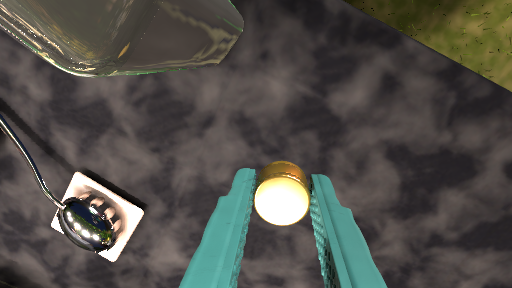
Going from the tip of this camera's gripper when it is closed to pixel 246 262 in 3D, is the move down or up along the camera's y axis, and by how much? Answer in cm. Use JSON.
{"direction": "down", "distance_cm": 13.1}

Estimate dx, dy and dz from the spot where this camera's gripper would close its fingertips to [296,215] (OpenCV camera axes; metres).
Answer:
(0.006, 0.015, -0.016)

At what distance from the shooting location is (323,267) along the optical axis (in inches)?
4.18

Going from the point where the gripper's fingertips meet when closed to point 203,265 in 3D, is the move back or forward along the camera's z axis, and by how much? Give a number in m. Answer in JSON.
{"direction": "back", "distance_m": 0.081}

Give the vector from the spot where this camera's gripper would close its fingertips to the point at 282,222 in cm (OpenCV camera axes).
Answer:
(-0.1, 1.9, -1.4)

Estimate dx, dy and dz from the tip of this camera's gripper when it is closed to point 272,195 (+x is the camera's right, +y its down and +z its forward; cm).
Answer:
(-0.7, 0.4, -1.8)

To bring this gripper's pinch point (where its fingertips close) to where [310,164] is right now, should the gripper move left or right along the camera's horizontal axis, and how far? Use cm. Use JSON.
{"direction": "right", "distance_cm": 4.6}

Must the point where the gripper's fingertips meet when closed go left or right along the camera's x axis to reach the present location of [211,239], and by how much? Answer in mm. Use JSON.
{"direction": "left", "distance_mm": 32}

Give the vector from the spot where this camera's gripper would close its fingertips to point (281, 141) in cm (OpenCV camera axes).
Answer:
(1.3, -2.7, 13.8)

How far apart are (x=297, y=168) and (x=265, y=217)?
3.4 cm

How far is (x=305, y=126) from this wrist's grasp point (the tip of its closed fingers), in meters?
0.14

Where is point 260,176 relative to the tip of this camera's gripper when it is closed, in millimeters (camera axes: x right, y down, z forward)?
(-13, -5, -8)

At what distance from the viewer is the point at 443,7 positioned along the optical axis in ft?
2.98

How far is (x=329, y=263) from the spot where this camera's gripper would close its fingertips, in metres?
0.07

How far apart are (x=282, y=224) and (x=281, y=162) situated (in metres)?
0.04

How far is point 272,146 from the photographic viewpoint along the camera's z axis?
30.6cm

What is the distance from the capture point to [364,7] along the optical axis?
0.93 m

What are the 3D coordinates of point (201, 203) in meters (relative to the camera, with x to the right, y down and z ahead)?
(-0.067, 0.074, 0.336)

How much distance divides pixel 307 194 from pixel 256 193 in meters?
0.03

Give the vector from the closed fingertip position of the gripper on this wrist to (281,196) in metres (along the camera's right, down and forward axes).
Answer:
(-0.002, 0.004, -0.019)
